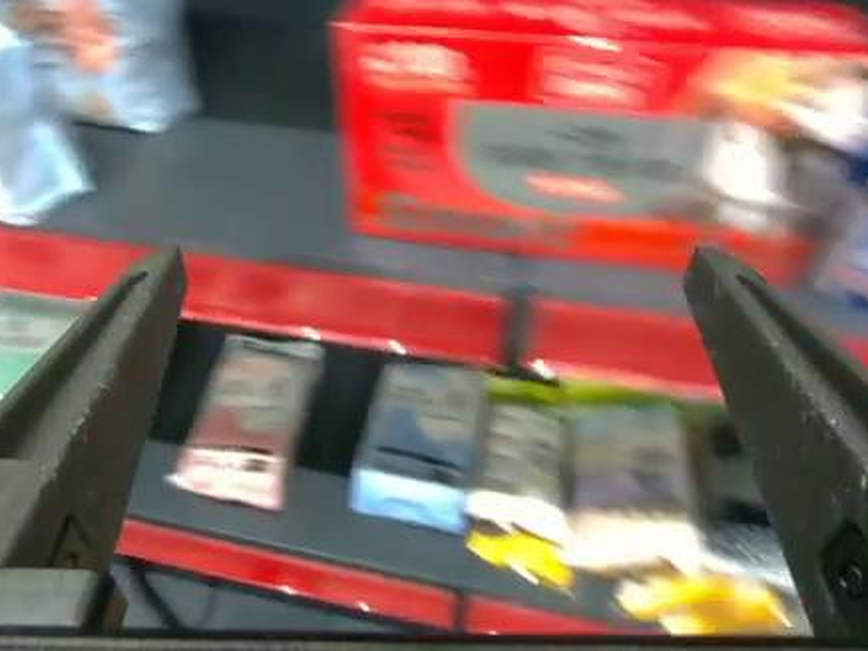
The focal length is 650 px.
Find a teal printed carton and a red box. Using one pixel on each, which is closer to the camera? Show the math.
Teal printed carton: at (90, 2), depth ~ 40.3 cm
Red box: at (594, 124), depth ~ 29.9 cm
Comparison: 29.9 < 40.3
Closer: red box
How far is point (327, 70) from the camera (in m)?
0.53
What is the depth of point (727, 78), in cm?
27.5
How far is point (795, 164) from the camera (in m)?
0.29
